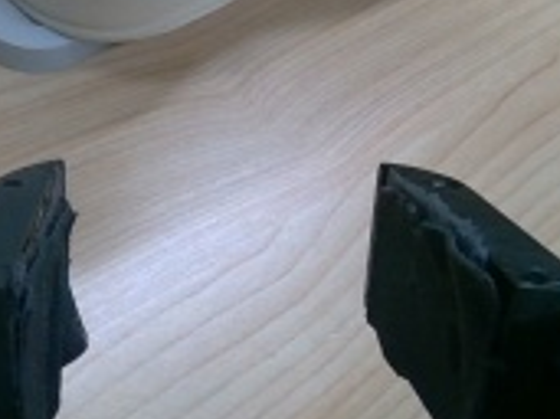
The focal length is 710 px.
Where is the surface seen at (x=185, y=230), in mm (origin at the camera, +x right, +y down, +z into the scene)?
(-29, 6, 212)

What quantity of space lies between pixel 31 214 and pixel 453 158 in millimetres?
201

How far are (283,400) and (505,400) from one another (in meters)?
0.12

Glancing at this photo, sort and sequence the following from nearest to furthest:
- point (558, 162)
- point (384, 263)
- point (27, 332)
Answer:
point (27, 332) < point (384, 263) < point (558, 162)

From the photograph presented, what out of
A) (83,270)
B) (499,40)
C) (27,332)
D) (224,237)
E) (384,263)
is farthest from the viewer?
(499,40)

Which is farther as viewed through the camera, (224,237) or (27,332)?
(224,237)

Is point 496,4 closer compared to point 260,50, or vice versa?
point 260,50

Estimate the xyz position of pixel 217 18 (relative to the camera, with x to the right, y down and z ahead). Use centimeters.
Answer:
(-2.3, -6.9, 25.7)

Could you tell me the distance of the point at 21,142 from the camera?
205 mm

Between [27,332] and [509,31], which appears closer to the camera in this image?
[27,332]

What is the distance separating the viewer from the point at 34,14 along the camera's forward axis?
0.21 m

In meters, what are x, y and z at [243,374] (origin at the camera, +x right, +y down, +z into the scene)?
(-0.010, 0.046, 0.198)

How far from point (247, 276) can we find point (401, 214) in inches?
4.55

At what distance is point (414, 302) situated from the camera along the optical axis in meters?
0.10

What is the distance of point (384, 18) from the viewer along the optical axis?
0.29m

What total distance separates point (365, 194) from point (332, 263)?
30mm

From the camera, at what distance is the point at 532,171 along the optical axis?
0.28 meters

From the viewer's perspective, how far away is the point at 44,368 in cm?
8.5

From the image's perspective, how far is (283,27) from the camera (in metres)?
0.27

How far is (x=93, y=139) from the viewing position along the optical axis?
21.4 centimetres

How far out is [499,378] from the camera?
8.1 centimetres

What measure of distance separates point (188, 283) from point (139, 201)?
1.15 inches
